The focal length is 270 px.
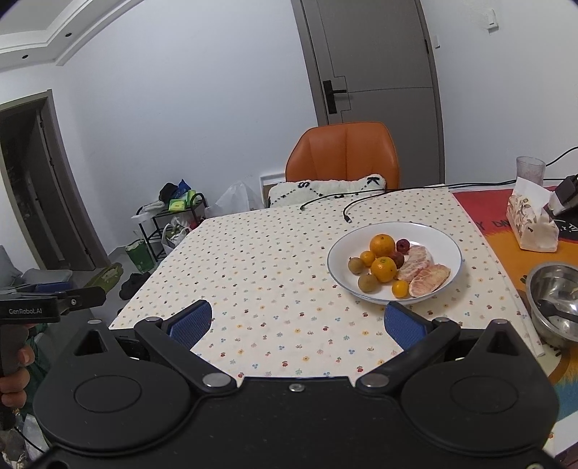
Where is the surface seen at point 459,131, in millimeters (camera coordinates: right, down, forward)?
(998, -663, 1349)

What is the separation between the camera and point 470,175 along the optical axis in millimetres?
1334

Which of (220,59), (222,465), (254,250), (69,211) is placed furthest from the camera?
(69,211)

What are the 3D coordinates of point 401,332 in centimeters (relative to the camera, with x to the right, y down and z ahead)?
(4.6, 4.1, 10.8)

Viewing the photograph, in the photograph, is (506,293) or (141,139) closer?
(506,293)

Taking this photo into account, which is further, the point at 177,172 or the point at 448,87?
the point at 177,172

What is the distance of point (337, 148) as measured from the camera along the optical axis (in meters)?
1.063

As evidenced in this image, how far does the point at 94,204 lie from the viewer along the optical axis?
2290 mm

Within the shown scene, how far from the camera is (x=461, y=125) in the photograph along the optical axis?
1304mm

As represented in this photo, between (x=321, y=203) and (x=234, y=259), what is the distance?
0.965ft

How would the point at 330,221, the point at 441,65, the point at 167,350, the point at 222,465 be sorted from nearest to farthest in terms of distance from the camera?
the point at 222,465, the point at 167,350, the point at 330,221, the point at 441,65

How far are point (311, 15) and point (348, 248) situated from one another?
176.6 centimetres

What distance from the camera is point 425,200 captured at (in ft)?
2.009

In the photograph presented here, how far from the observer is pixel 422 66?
4.680 ft

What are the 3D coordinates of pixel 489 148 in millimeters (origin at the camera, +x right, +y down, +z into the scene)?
(957, -450, 1040)

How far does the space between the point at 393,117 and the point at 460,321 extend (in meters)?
1.716

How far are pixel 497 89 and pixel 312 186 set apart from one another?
3.191ft

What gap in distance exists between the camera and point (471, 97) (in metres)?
1.068

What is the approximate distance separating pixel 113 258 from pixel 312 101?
2.553 m

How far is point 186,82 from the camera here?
1.682 meters

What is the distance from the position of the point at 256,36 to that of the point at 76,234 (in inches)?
103.72

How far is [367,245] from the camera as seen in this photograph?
463mm

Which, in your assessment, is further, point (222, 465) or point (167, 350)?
point (167, 350)
